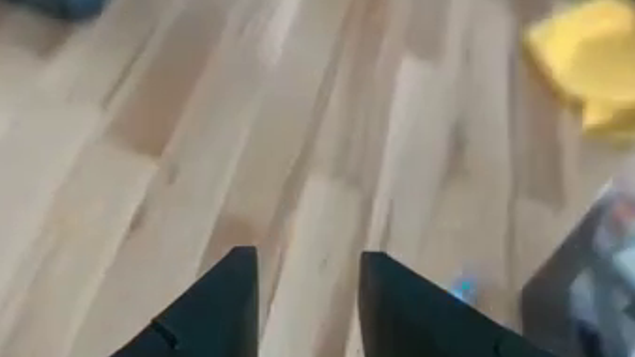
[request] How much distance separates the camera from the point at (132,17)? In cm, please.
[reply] About 42.5 centimetres.
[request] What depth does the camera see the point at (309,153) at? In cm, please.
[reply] It's roughly 40.0 centimetres from the lens.
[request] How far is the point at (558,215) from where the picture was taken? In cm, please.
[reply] The depth is 43.3 centimetres.
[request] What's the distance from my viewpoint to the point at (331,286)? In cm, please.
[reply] The point at (331,286) sits about 34.7 centimetres away.
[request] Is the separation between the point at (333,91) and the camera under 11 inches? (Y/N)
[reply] N.
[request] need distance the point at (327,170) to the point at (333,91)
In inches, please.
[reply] Straight line: 2.9 inches.
